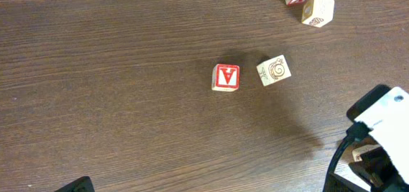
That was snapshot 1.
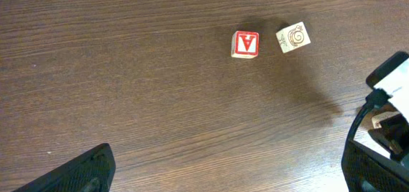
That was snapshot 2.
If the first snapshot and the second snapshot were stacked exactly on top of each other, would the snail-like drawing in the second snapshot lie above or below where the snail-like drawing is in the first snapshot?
above
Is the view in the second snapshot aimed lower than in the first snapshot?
yes
